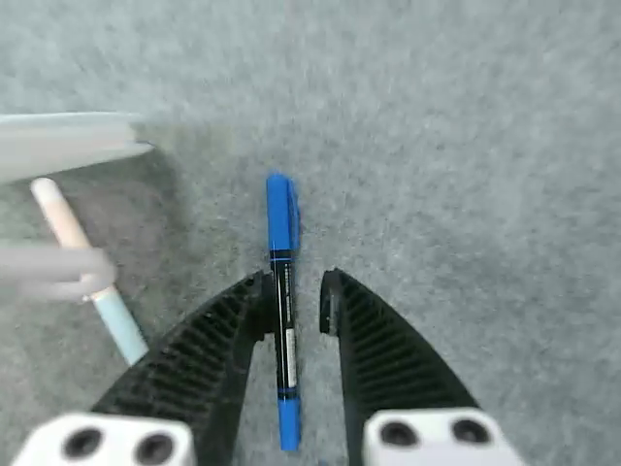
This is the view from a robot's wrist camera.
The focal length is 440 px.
Looking at this photo, what's the depth of pixel (111, 268)? -> approximately 23.4 cm
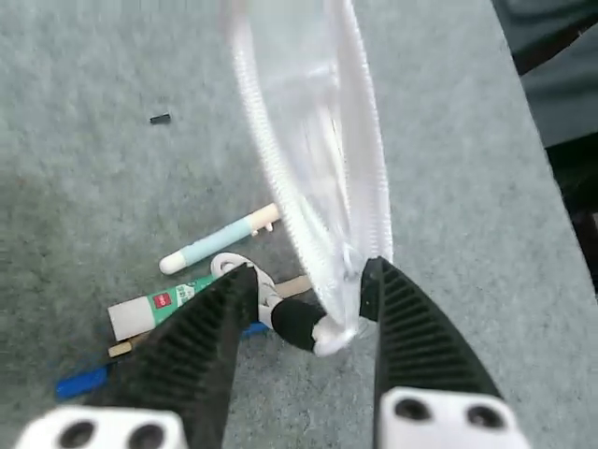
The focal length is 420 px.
Looking at this photo, what's the depth of pixel (70, 272)? -> approximately 24.0 cm
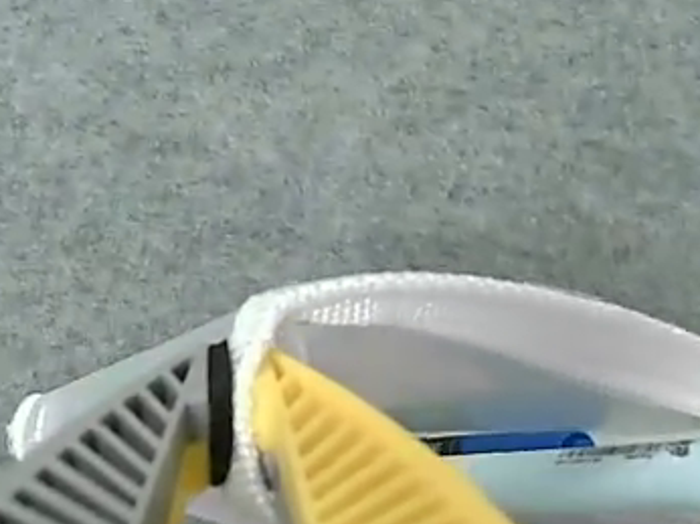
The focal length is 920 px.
Looking at this photo, what's the depth of pixel (235, 474)? -> approximately 12.7 cm
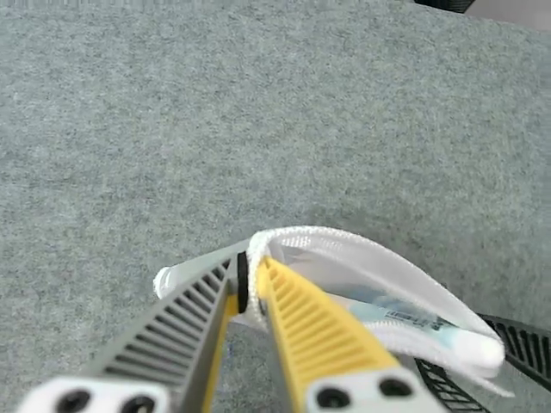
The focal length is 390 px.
Looking at this photo, what's the depth of pixel (325, 381)? -> approximately 7.6 cm
